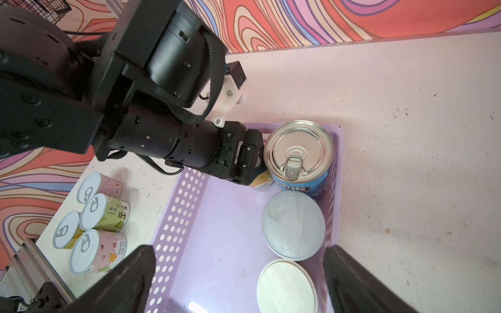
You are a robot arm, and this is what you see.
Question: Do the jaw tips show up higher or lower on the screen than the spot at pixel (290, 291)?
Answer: higher

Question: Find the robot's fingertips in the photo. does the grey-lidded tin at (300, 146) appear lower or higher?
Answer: higher

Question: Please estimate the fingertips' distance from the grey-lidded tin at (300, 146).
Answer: 16.8 centimeters

